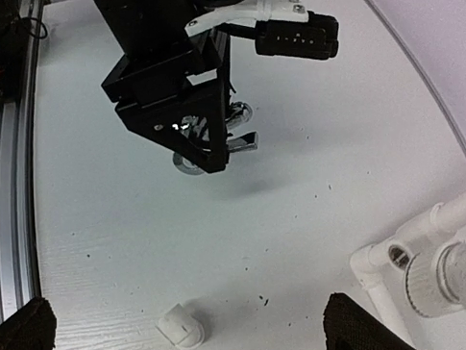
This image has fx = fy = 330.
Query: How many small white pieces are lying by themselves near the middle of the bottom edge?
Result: There is one small white piece there.
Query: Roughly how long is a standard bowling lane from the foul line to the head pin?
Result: About 18 metres (60 feet).
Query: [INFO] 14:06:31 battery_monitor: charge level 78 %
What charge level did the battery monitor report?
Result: The battery monitor reported a charge level of 78%.
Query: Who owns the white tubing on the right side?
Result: I can't tell from the photo who owns it.
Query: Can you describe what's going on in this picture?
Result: A black mechanical device with some shiny metal parts reaches in from the top over a pale, speckled surface. White tubing and a ribbed, rounded piece sit at the right, and dark shapes poke in at the lower corners.
Query: The pipe at pixel (447,255) sits on which side of the fingers, left or right?
Result: Right
